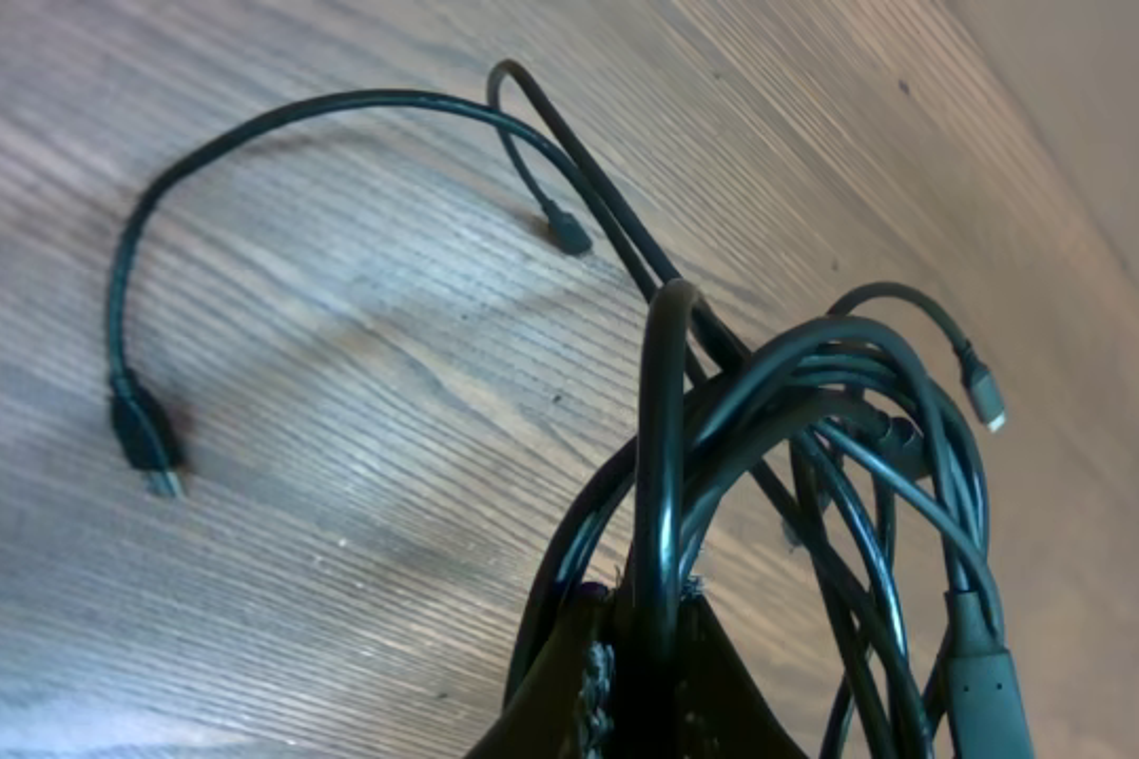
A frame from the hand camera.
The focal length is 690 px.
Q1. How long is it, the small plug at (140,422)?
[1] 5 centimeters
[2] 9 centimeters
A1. 1

